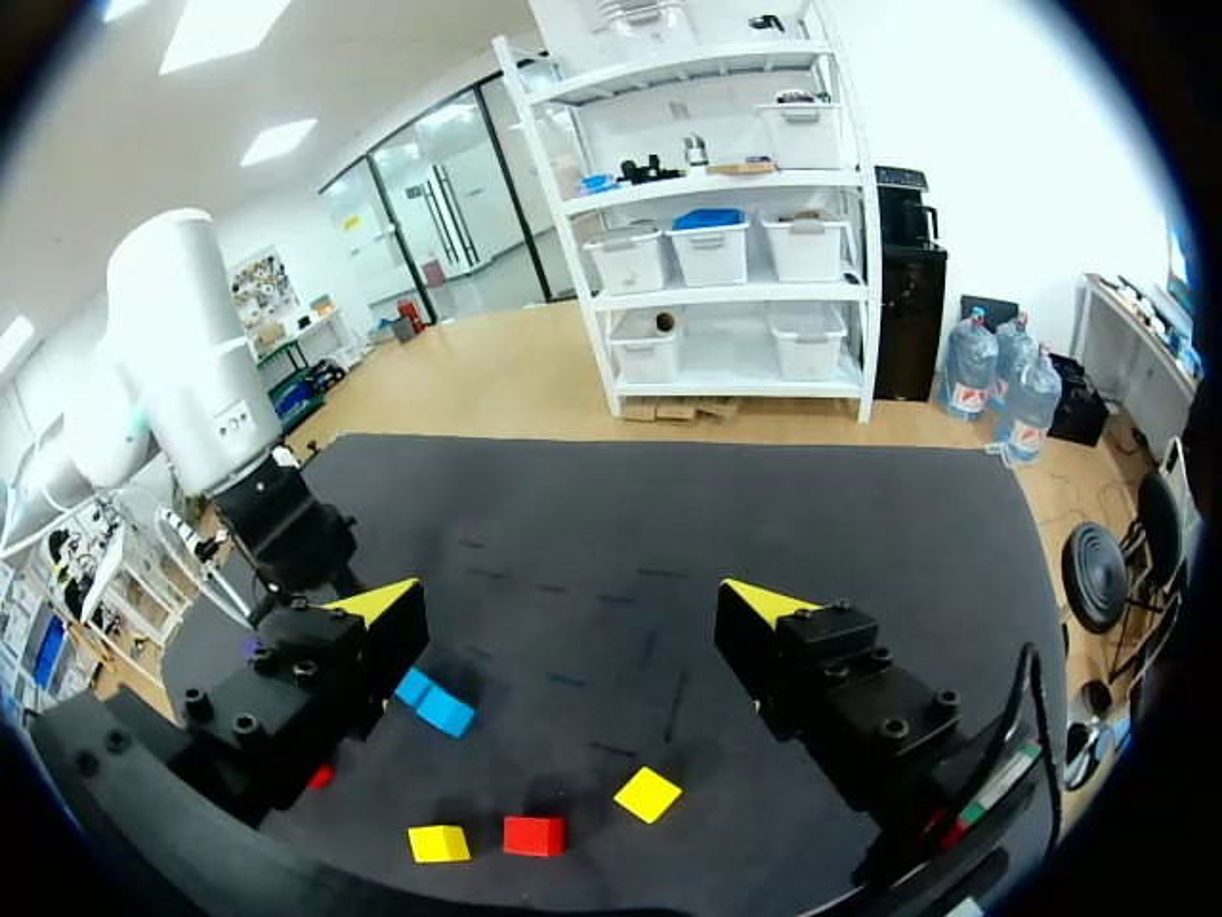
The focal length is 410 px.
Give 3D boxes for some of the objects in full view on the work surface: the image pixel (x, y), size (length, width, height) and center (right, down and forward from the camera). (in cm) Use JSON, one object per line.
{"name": "blue block", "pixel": [449, 715], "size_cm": [3.2, 3.1, 3.0], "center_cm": [-12.6, 21.0, 26.0]}

